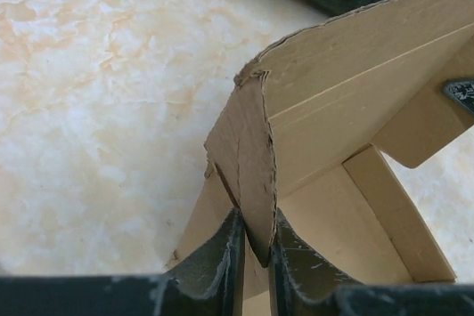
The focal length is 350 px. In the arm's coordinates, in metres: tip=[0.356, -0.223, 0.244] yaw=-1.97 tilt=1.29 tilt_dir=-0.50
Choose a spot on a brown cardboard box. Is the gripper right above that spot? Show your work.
Brown cardboard box: at (344, 91)
Spot straight below the gripper: (191, 275)
Offset right in the image ≈ 0.053 m
Offset up in the image ≈ 0.081 m
Image right, in the arm's axes = (cos(yaw), sin(yaw)) = (cos(-1.97), sin(-1.97)) = (-0.389, -0.921)
Image up, in the arm's axes = (-sin(yaw), cos(yaw)) = (0.921, -0.389)
Move = offset right · image right + offset up · image up = 0.053 · (-0.389, -0.921) + 0.081 · (0.921, -0.389) = (0.054, -0.080) m
New position = tip + move = (0.356, -0.223) + (0.054, -0.080) = (0.410, -0.303) m
Length of the move = √(0.054² + (-0.080)²) = 0.097 m
Lined up (within 0.02 m)? 0.097 ≥ 0.02, so no
